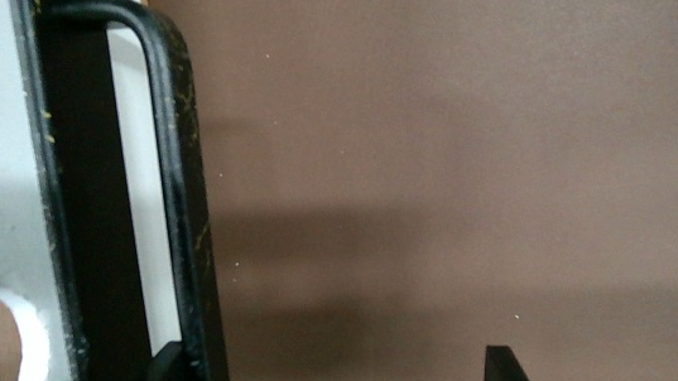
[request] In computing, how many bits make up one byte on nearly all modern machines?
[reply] Eight bits
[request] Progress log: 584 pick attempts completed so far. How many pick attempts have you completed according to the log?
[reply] 584 pick attempts
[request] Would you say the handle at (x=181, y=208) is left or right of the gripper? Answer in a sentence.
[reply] Compared with the jaws, the handle at (x=181, y=208) is off to the left.
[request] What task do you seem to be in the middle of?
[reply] I seem to be reaching toward a worn, black-edged object, though the exact task isn't clear.
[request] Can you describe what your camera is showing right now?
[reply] A plain brown surface with soft shadows and tiny specks fills most of the view, with a scuffed black and pale grey object along the left side and dark gripper tips at the bottom.
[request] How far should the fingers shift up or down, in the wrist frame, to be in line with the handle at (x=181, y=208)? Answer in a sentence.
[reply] In the gripper frame, the vertical correction needed to align with the handle at (x=181, y=208) is 6.0 cm up.
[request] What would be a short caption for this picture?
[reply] Scuffed black-edged object against brown surface
